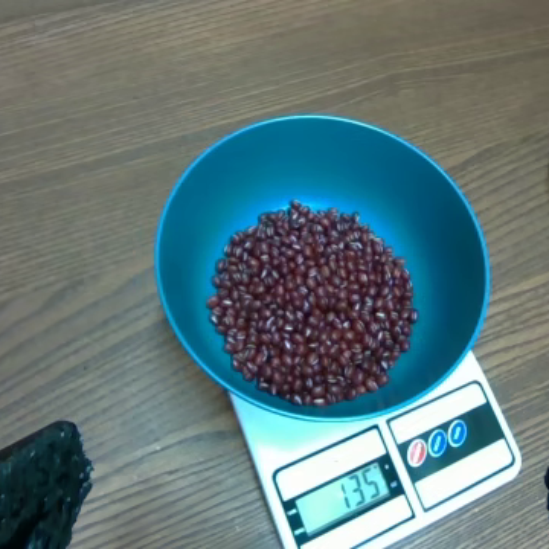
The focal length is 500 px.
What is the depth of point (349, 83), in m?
0.435
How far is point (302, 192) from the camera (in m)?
0.318
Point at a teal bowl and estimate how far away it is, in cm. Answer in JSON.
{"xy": [325, 160], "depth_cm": 30.1}
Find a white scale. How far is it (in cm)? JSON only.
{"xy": [366, 479], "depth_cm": 28.3}
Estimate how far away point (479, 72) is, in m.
0.466
